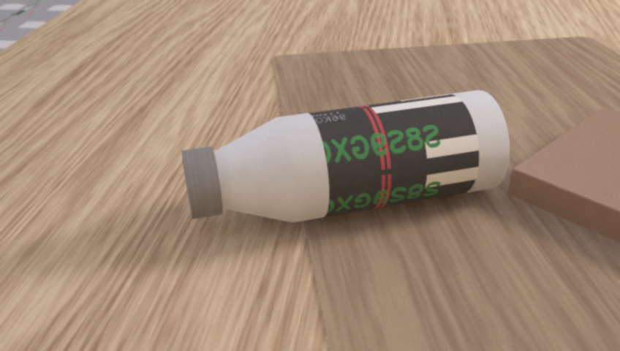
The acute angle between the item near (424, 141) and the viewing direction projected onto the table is 76°.
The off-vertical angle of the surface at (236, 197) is 4°.
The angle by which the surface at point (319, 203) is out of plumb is 13°.
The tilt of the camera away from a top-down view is 59°.
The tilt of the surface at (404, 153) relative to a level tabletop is 59°.
